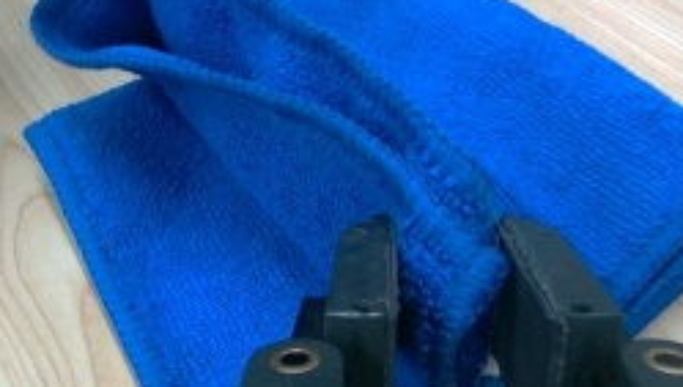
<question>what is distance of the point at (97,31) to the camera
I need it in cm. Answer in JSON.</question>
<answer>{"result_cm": 16.1}</answer>
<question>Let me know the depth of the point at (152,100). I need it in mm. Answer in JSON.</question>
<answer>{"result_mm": 177}</answer>
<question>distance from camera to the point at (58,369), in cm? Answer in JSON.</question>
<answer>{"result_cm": 14.8}</answer>
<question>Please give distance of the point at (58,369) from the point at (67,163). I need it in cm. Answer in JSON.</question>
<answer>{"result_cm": 5.7}</answer>
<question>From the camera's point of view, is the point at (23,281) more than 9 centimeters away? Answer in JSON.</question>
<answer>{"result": true}</answer>
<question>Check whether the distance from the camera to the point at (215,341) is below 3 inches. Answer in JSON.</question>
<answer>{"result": false}</answer>
